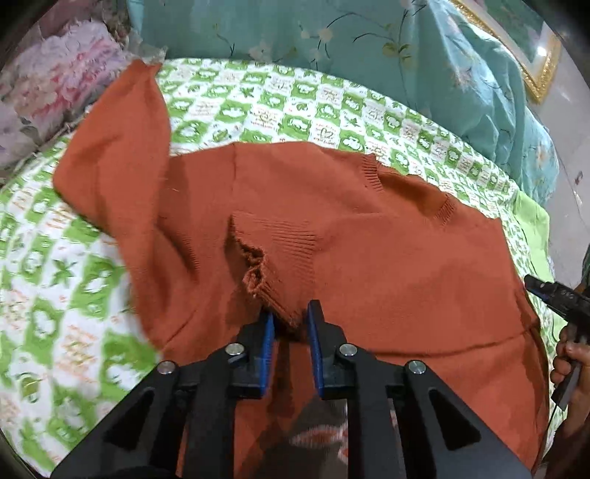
distance from camera to the spot at (399, 158): 0.294 m.
line length the spot at (410, 303) to the spot at (143, 343): 0.184 m.
measured depth of the spot at (294, 156): 0.220 m.
the spot at (232, 310) range from camera: 0.115 m.
